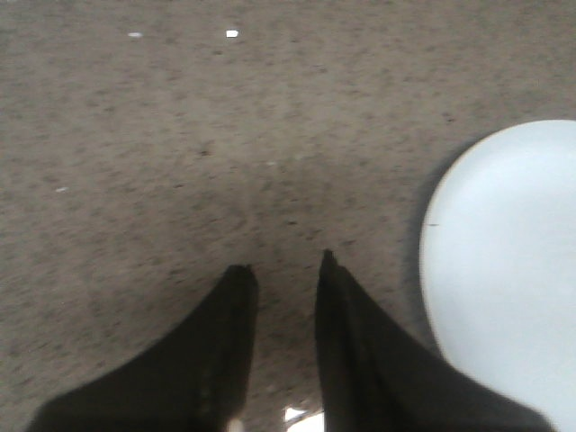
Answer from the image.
The depth of point (203, 313) is 0.09 meters.
Of point (425, 274) and point (385, 409), the more remote from the camera is point (425, 274).
Along the camera's viewing axis, point (246, 151) is 0.25 meters out.
The camera is separated from point (94, 64) by 0.25 meters.
